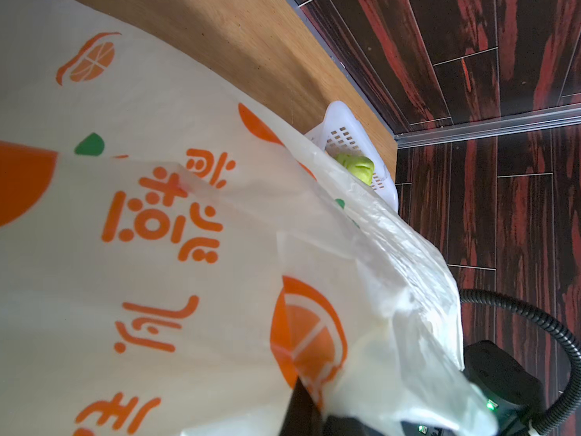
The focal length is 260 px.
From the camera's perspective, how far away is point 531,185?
0.580 m

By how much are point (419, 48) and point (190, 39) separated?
1.341 ft

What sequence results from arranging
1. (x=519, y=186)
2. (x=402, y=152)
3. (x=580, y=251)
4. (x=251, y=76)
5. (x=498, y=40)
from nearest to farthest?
(x=251, y=76)
(x=498, y=40)
(x=580, y=251)
(x=519, y=186)
(x=402, y=152)

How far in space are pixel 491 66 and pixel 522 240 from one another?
382 millimetres

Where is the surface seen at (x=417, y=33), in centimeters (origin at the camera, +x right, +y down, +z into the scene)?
(22.5, -30.5, 43.9)

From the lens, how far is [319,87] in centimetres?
47.3

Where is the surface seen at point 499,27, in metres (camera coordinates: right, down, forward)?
(0.344, -0.294, 0.393)

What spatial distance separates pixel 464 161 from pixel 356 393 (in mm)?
800

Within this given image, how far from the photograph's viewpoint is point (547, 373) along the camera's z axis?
51.0 cm

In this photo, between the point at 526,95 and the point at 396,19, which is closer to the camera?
the point at 396,19

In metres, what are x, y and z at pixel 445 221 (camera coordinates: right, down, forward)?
(0.437, 0.009, 0.694)

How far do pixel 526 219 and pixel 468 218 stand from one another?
0.402ft

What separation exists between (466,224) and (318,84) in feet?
1.705

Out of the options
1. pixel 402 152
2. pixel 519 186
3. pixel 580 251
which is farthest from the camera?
pixel 402 152

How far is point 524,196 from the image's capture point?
58.7 cm

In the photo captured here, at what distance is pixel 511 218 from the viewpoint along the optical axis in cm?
59.5

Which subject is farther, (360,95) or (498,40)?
(360,95)

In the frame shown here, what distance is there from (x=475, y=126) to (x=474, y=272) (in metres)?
0.367

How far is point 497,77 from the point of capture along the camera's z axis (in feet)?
1.624

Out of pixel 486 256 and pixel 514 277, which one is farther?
pixel 486 256

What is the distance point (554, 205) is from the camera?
0.546 metres

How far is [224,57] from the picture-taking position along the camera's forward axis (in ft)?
1.071

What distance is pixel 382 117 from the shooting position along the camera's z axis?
71.8 centimetres
